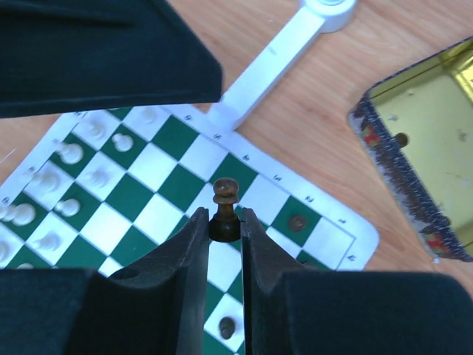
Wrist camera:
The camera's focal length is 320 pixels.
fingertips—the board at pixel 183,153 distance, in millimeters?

182 mm.

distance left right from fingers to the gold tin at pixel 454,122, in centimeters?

Right 22.7 cm.

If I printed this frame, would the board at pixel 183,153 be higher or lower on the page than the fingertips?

Higher.

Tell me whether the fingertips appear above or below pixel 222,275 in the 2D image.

Above.

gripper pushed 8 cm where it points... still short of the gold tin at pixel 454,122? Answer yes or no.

Yes.

